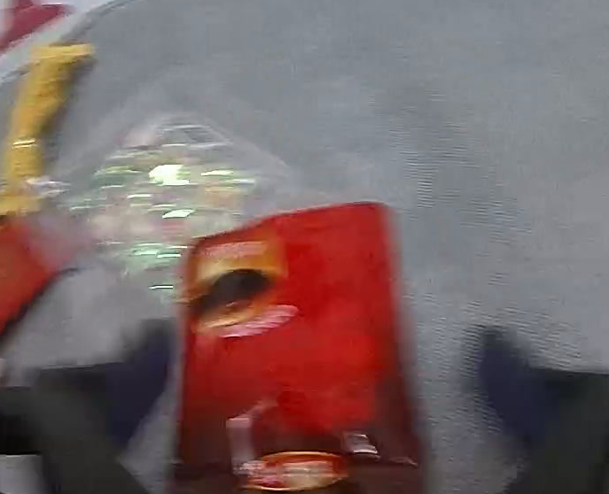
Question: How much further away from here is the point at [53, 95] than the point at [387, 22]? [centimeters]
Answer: 6.0

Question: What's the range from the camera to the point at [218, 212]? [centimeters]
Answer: 25.5

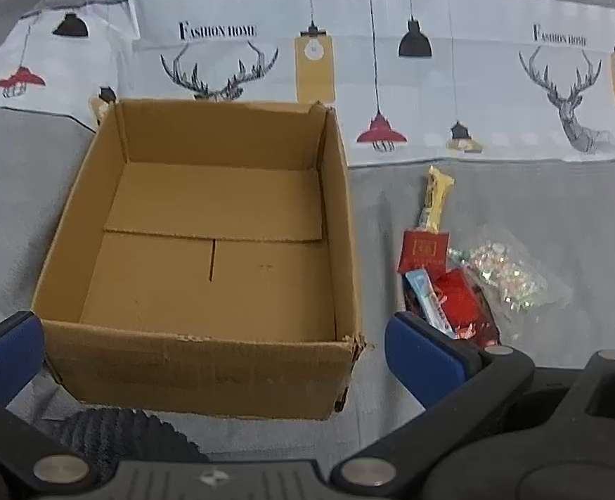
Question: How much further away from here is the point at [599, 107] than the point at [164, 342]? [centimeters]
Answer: 42.7

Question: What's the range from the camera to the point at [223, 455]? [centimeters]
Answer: 47.9

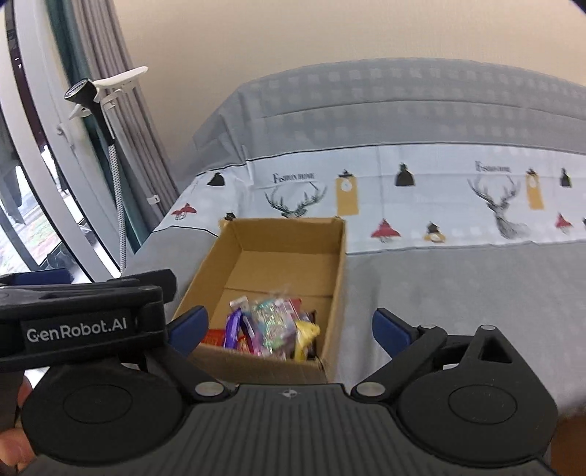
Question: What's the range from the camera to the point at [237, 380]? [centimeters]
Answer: 44.0

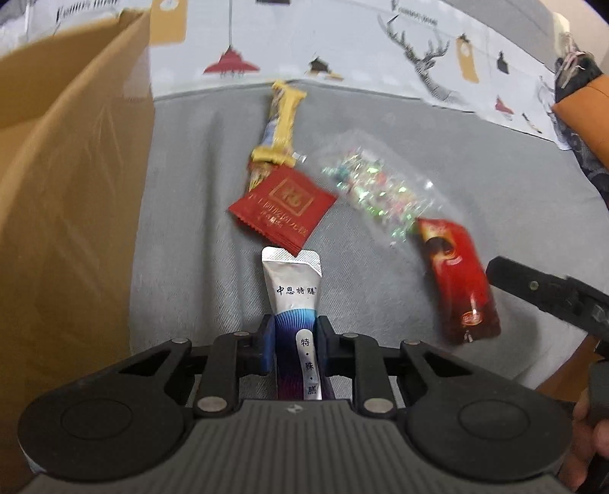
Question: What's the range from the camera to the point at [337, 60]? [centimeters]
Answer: 37.9

